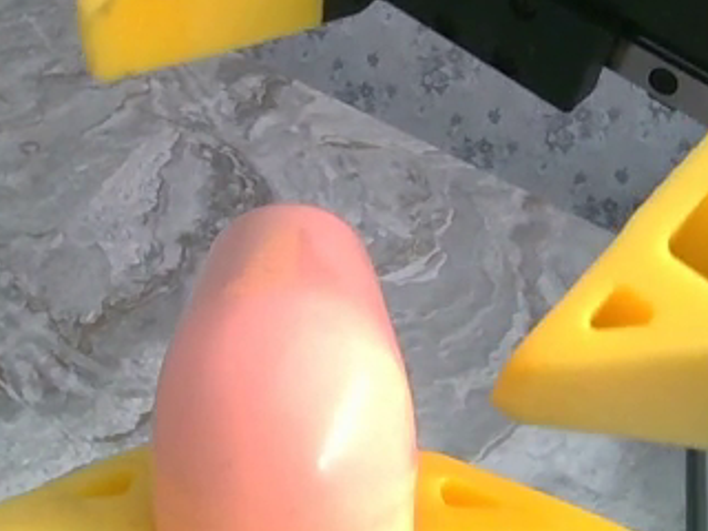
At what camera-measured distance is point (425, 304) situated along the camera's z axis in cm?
55.5

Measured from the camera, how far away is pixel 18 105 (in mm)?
561

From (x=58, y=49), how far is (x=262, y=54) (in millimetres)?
213

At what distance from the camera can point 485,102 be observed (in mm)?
746

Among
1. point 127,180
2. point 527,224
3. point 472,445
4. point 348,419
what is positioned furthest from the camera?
point 527,224

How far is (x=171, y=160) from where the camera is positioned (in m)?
0.572

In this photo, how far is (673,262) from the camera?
0.330ft

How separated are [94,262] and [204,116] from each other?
0.185 metres

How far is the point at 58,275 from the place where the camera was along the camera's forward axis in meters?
0.464

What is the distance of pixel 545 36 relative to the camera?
171mm

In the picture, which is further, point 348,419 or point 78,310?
point 78,310

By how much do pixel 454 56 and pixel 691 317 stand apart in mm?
662

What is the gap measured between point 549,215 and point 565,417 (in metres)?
0.595

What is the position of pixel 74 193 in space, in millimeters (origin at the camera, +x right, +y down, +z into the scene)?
(-171, -44, 517)

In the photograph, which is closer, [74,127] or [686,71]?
[686,71]

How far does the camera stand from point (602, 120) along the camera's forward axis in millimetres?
725

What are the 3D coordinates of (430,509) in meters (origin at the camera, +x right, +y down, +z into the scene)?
(0.006, 0.021, 0.078)

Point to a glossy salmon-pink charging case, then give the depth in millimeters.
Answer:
[286,443], 63 millimeters
